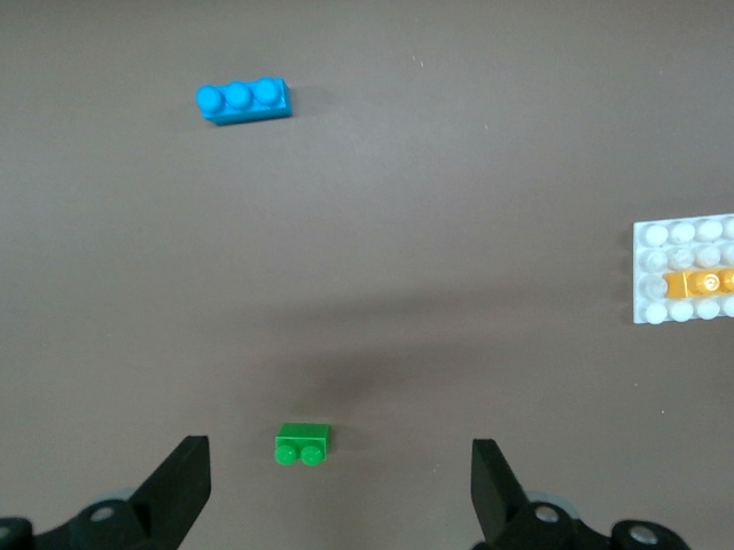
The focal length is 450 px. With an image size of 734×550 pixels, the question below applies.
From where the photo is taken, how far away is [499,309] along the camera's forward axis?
0.557 metres

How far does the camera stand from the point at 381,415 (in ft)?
1.915

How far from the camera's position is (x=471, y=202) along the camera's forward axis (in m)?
0.536

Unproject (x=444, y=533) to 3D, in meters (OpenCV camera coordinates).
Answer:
(0.102, 0.351, 0.611)

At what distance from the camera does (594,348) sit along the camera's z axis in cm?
56.5

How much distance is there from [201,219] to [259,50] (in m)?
0.210

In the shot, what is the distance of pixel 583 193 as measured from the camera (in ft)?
1.750

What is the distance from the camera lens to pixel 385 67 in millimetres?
512

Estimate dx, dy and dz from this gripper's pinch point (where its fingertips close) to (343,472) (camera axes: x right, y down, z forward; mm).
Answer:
(-26, 198, 434)

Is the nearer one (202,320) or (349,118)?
(349,118)

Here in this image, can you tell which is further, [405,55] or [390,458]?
[390,458]

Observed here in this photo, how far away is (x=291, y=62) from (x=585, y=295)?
0.453 meters

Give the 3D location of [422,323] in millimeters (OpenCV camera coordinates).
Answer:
(66, 55, 562)

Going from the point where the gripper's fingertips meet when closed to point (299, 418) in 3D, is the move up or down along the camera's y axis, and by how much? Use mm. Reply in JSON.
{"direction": "down", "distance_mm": 121}

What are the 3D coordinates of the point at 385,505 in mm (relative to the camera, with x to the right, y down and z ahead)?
(21, 310, 605)

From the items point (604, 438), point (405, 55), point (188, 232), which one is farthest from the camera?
point (604, 438)

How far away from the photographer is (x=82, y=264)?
0.556 m

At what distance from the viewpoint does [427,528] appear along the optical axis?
0.610 meters

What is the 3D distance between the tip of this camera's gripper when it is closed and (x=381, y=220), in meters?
0.401

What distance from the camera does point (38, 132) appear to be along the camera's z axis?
53.1 centimetres

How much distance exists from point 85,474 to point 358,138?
58.1cm

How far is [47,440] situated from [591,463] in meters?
0.733

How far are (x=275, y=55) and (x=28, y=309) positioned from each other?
449 mm

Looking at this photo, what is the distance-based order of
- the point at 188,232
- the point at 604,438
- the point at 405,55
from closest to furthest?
the point at 405,55
the point at 188,232
the point at 604,438

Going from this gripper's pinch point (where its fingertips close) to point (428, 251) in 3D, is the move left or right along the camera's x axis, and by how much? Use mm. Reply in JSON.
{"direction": "right", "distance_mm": 81}

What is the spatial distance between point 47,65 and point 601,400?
2.612 ft

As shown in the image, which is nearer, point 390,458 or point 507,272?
point 507,272
